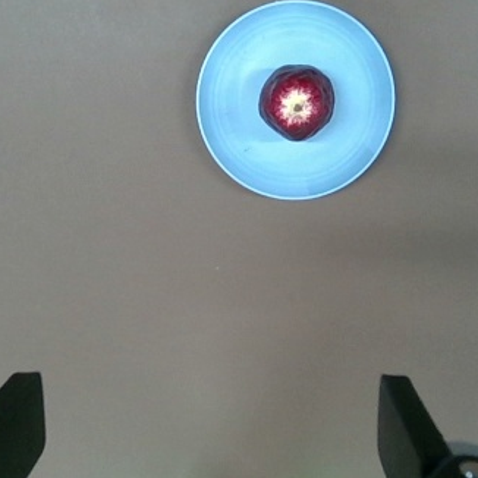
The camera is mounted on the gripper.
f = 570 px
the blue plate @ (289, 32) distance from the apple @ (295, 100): 10.0 centimeters.
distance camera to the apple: 51.4 centimeters.
